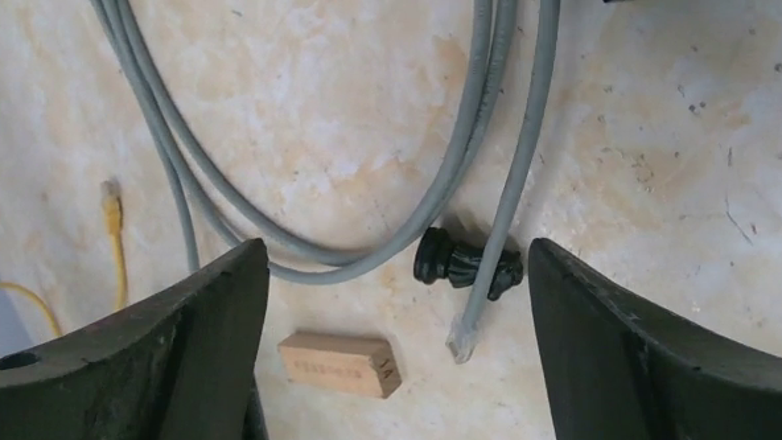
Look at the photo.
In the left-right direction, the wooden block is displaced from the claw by 0.03 m left.
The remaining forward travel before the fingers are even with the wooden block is 0.03 m.
